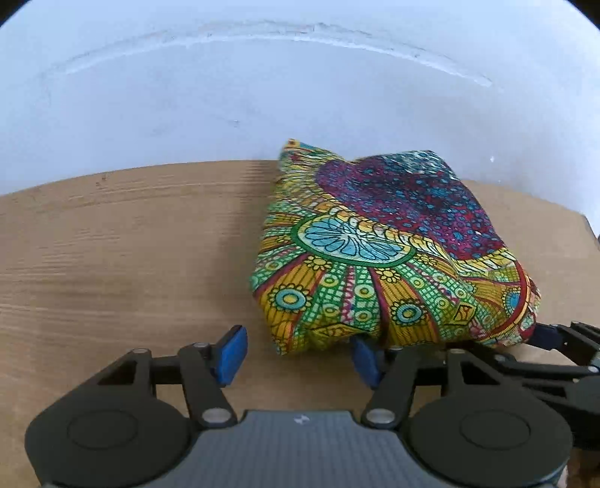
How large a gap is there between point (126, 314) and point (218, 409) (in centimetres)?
20.7

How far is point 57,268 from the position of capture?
9.39 inches

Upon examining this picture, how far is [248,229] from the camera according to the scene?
0.983 feet

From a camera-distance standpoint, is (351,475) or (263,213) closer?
(351,475)

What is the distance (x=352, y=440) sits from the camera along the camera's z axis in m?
0.051

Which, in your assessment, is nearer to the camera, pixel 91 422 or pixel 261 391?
pixel 91 422

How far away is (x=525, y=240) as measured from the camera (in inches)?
13.86

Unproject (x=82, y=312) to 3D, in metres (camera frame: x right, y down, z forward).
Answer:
(-0.211, 0.046, 0.210)

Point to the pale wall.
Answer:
(263, 94)

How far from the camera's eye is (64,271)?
0.237 m

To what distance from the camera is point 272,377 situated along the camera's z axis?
19.8cm

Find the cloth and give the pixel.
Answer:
[378, 244]

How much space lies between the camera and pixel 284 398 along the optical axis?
7.37 inches

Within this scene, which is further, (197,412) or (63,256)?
(63,256)

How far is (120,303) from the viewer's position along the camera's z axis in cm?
22.3

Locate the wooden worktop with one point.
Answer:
(124, 263)

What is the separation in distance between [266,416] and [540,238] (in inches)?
21.27

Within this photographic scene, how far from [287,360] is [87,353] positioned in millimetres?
178

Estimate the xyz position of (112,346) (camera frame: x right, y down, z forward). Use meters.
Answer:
(-0.160, 0.070, 0.195)

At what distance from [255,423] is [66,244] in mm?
354
